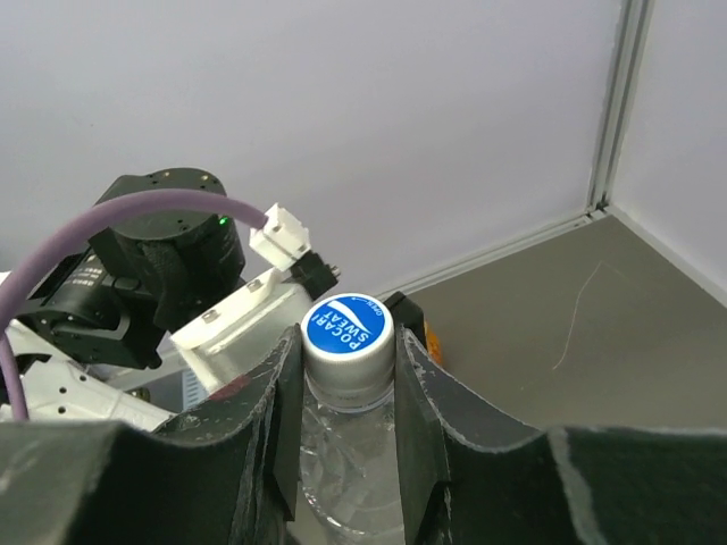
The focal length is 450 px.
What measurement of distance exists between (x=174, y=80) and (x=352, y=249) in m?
0.384

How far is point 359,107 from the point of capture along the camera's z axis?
0.625 metres

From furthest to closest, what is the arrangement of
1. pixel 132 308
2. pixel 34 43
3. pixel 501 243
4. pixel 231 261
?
pixel 501 243 → pixel 34 43 → pixel 132 308 → pixel 231 261

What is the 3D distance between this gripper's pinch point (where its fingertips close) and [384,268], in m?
0.704

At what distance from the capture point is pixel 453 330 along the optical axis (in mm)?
727

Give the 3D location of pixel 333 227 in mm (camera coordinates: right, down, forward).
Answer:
(-50, -82, 751)

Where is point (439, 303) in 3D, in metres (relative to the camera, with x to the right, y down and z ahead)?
(0.131, 0.048, 0.772)

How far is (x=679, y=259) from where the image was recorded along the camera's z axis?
731mm

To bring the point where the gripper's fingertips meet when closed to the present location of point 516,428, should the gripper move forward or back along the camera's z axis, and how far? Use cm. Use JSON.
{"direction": "back", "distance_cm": 7.6}

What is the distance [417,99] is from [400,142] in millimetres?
68

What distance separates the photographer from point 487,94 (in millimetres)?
671

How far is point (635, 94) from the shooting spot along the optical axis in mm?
713

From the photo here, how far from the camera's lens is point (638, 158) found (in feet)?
2.483

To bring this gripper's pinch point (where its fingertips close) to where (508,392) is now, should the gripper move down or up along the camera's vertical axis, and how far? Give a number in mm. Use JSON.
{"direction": "down", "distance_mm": 146}

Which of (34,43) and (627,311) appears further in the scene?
(627,311)

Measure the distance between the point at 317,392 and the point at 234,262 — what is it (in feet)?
0.529

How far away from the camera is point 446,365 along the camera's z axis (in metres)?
0.687

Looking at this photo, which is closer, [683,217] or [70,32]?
[70,32]

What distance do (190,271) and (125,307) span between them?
67 mm

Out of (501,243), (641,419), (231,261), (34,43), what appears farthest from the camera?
(501,243)

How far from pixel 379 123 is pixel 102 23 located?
1.168ft

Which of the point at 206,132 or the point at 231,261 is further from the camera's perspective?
the point at 206,132

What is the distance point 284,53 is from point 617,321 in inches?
23.99

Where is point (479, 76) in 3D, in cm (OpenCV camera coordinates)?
(17.1, -29.2, 64.7)

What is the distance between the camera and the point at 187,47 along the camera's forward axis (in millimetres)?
515

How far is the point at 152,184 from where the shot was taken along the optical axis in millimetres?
225

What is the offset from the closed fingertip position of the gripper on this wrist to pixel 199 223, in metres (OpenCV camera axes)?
(-0.072, -0.045, 0.056)
